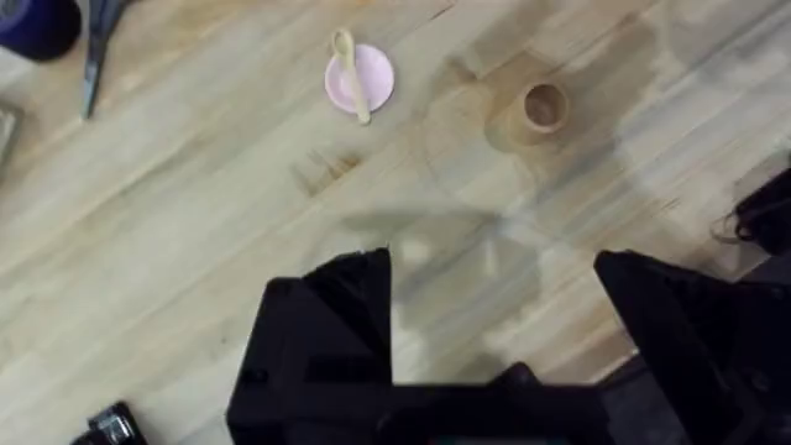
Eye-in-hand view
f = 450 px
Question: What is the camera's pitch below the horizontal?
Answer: 87°

